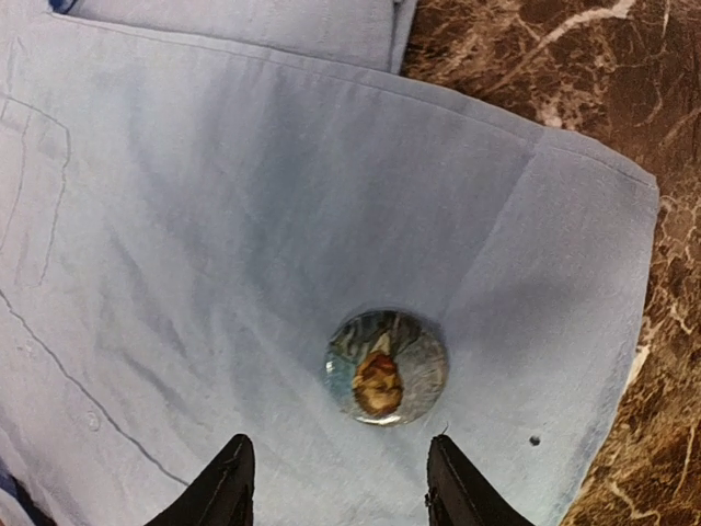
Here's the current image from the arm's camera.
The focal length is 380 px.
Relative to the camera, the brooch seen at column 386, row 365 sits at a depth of 128 millimetres.
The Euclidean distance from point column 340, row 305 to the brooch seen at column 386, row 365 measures 27 millimetres.
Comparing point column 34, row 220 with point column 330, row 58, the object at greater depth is point column 34, row 220.
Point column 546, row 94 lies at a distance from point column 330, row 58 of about 80 millimetres.
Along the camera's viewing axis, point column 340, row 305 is 133 millimetres out.
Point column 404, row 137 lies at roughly 122 millimetres from the camera.
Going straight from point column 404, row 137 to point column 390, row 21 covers 48 millimetres.
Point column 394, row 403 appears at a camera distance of 128 millimetres.
